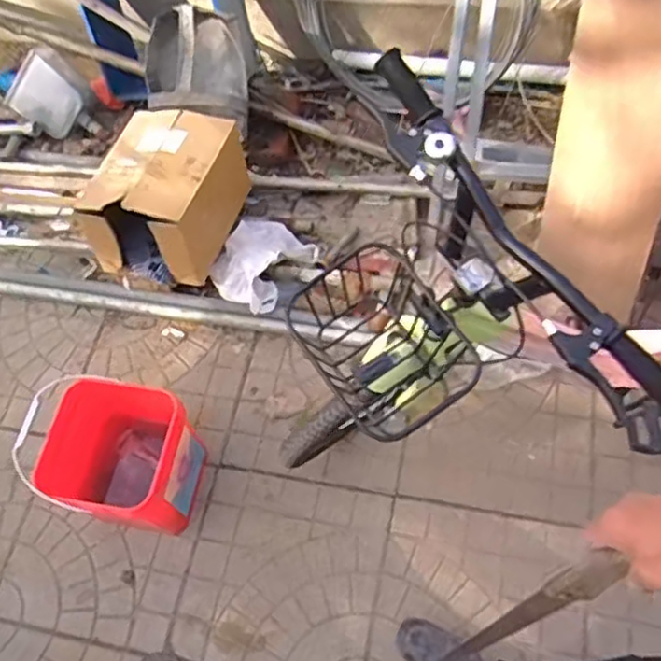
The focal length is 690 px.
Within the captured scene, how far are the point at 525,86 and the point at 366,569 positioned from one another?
1.328 meters

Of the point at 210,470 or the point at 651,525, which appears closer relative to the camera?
the point at 651,525

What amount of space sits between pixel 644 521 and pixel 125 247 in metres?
1.308

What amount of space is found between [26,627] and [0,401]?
51.8cm

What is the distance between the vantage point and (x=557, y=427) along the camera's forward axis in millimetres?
1474

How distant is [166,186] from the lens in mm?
1488

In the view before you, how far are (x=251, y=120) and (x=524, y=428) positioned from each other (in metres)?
1.037

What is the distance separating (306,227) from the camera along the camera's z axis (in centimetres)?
175.3

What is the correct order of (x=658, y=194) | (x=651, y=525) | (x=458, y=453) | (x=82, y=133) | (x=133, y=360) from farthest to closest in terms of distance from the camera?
(x=82, y=133) > (x=133, y=360) > (x=458, y=453) > (x=658, y=194) > (x=651, y=525)

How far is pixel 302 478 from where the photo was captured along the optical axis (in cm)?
149.2

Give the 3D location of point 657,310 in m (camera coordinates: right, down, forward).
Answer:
(0.746, -0.046, 1.584)

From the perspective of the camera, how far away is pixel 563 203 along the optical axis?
137.0 centimetres

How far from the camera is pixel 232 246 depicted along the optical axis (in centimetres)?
166.8

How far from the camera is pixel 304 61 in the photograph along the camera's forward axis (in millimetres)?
2077

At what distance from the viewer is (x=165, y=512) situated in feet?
4.456

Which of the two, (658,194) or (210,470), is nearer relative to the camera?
(658,194)

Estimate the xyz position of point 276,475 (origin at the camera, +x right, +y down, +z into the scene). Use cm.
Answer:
(-11.5, 31.2, 149.5)

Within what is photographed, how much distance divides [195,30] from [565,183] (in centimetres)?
101.9

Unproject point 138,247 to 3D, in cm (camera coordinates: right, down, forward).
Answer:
(-43.7, -18.8, 158.4)

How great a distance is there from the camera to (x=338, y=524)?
143.5cm

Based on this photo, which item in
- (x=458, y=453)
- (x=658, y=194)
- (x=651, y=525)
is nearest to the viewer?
(x=651, y=525)

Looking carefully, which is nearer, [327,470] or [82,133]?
[327,470]

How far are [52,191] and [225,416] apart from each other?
817 millimetres
